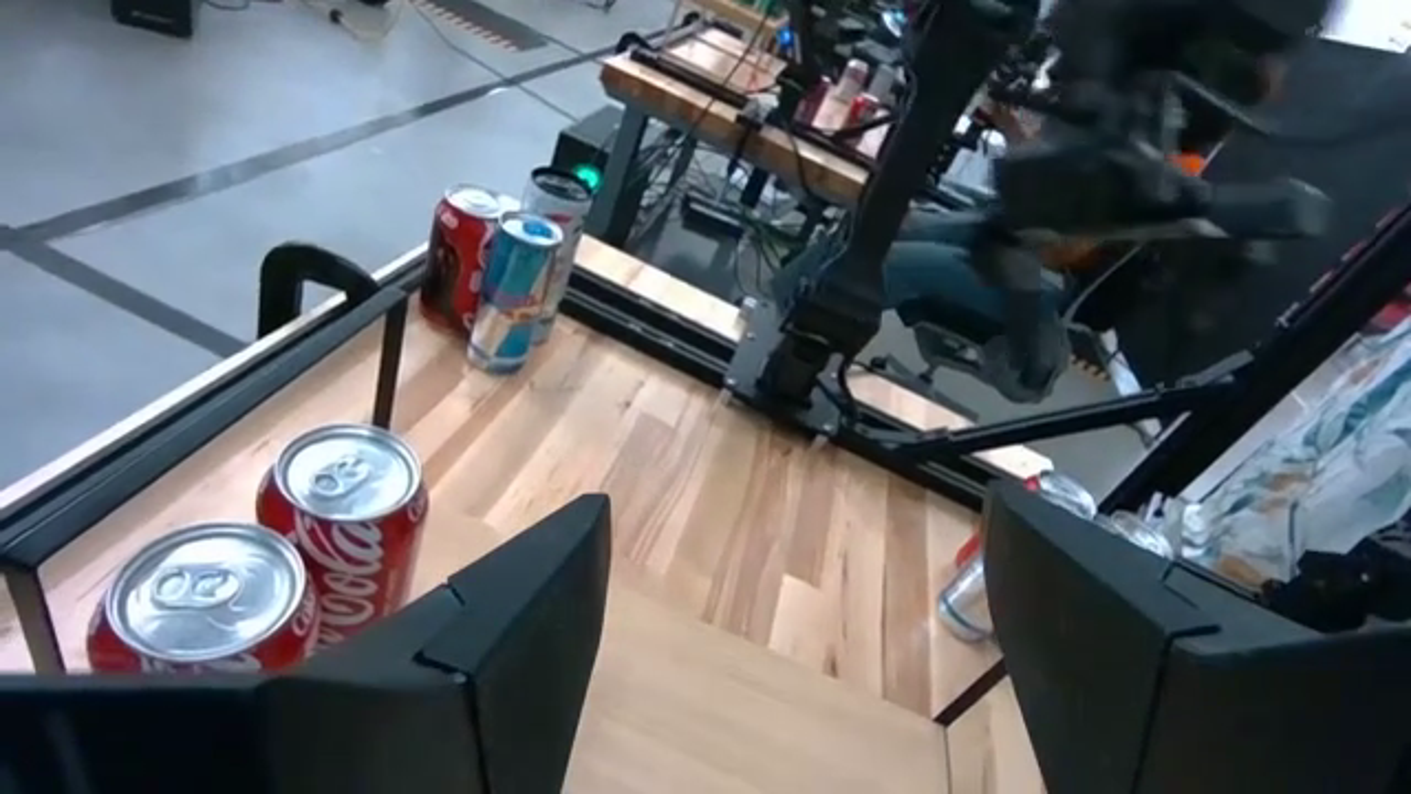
[request] Estimate the camera's range to the red can near (x=468, y=208).
[reply] The camera is 590 millimetres from the red can near (x=468, y=208).
[request] How long is the red can near (x=468, y=208) physically?
[reply] About 130 millimetres, I think.
